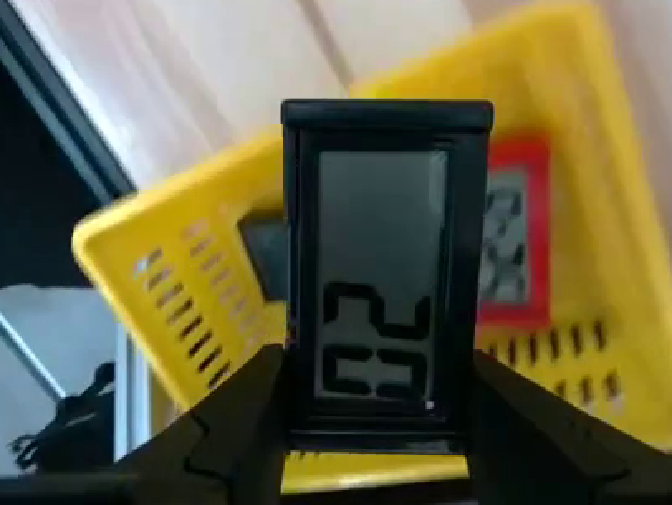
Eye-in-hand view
Please, the length of the grey digit display seen at column 379, row 186?
Answer:
At its longest, the grey digit display seen at column 379, row 186 measures roughly 0.043 m.
For my lab report, what is the width of the grey digit display seen at column 379, row 186?
Answer:
Width-wise, the grey digit display seen at column 379, row 186 comes in at 0.020 m.
